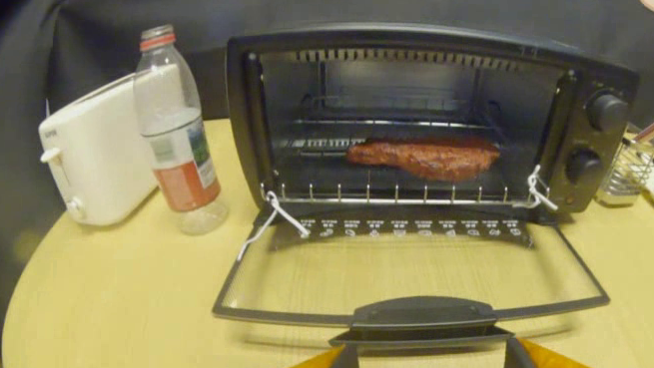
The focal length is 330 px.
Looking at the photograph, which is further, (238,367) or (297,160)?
(297,160)

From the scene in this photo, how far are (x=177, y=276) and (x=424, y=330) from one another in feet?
0.802

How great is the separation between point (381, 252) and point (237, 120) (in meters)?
0.189

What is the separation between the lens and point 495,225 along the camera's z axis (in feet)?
0.937

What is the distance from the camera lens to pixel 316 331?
0.217 metres

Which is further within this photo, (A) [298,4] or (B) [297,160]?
(A) [298,4]

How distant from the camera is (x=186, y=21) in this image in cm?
53.8

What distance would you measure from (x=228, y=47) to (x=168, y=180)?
0.157 metres

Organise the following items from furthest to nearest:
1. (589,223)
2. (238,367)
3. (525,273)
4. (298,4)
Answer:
(298,4) → (589,223) → (525,273) → (238,367)

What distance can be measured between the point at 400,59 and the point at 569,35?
0.530 metres

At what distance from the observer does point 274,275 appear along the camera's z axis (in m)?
0.273

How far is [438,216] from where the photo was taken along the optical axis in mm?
302

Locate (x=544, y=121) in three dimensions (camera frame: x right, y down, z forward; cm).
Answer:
(18.7, -6.9, 23.1)

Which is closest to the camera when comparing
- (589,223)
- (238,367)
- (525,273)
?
(238,367)

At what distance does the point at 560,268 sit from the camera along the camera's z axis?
22.2 centimetres

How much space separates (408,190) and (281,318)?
17.8cm

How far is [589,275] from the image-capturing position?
7.59 inches

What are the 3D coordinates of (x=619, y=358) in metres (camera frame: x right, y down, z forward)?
(0.206, 0.150, 0.126)

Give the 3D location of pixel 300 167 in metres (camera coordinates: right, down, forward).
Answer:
(-0.030, -0.021, 0.346)

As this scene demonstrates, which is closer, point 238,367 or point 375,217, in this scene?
point 238,367

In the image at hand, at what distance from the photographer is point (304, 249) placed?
299 millimetres

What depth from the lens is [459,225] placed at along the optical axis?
11.54 inches

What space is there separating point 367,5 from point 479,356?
0.608 m
